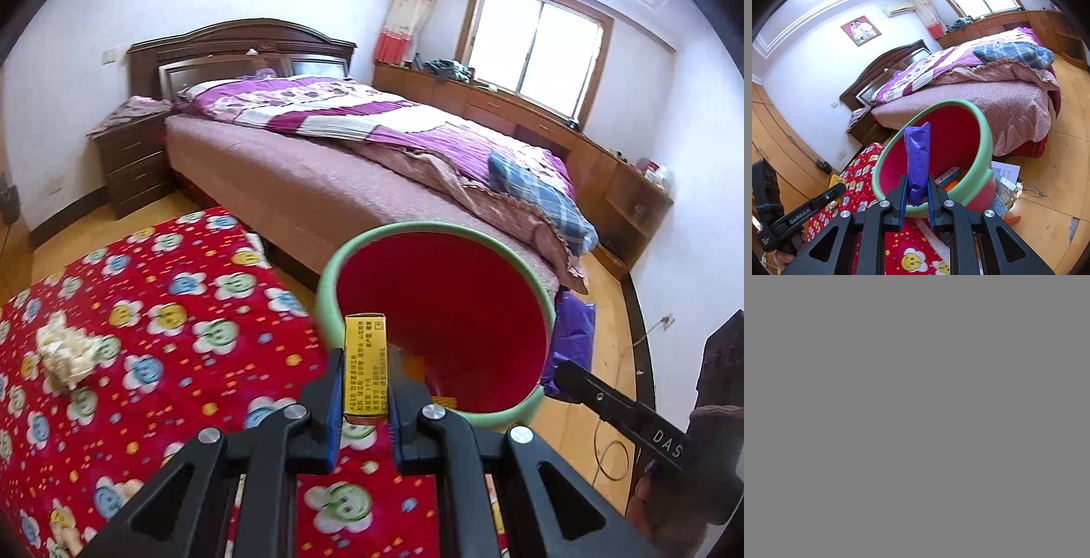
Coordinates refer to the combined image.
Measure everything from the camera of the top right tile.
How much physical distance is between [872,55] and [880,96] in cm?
103.8

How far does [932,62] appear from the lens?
149.1 cm

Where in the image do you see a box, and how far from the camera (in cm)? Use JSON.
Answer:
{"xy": [948, 173], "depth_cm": 39.7}

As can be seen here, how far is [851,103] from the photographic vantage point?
182.1 centimetres

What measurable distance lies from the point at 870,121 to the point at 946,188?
5.342ft

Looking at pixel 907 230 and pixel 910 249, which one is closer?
pixel 910 249

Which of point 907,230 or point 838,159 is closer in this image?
point 907,230

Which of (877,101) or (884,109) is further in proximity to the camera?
(877,101)

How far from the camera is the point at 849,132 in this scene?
1.60 meters

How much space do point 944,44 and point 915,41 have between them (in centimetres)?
76.0

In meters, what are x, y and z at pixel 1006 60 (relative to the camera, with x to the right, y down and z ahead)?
(0.316, -0.305, 0.315)

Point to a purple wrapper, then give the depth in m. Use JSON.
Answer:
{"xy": [917, 160], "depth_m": 0.110}

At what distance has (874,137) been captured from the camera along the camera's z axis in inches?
71.16

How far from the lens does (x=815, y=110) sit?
1.52 meters

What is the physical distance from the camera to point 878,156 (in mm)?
391

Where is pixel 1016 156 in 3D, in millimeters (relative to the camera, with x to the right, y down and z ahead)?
(535, 67, 561)

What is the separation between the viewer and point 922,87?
989 millimetres

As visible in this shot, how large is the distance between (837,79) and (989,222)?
232.2 cm

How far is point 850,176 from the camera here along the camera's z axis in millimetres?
403
